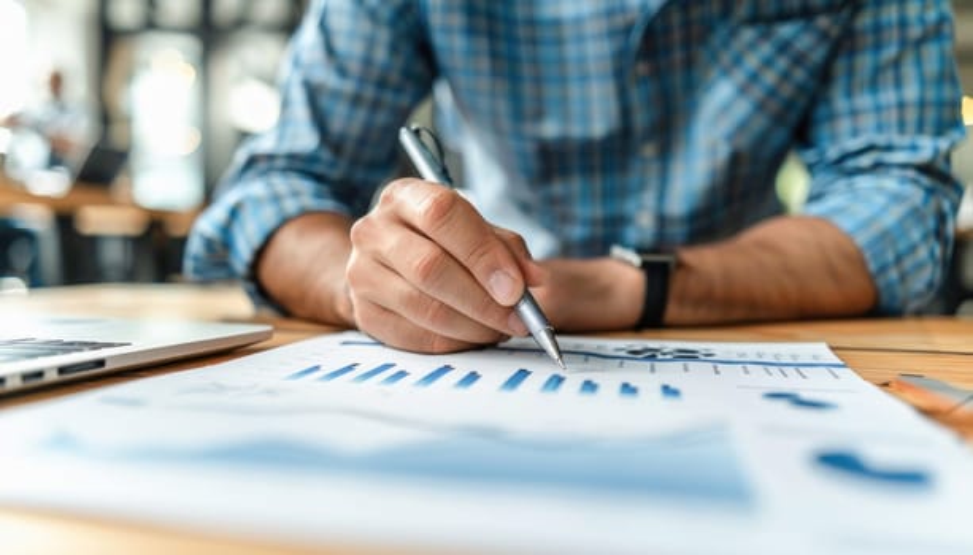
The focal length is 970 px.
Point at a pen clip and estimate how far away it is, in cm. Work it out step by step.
Location: (432, 154)
Edges: (416, 124), (451, 181)
Span in the image = sqrt((451 - 416)**2 + (181 - 124)**2) = 67 px
Physical span ~ 3.4 cm
Depth = focal length * physical span / span in the image = 970 * 3.4 / 67 = 49.2 cm
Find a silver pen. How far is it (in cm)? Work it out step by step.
Location: (443, 178)
Edges: (402, 127), (564, 368)
Span in the image = sqrt((564 - 402)**2 + (368 - 127)**2) = 290 px
Physical span ~ 14.4 cm
Depth = focal length * physical span / span in the image = 970 * 14.4 / 290 = 48.2 cm
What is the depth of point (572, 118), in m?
0.731
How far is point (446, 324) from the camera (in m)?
0.433
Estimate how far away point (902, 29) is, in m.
0.685
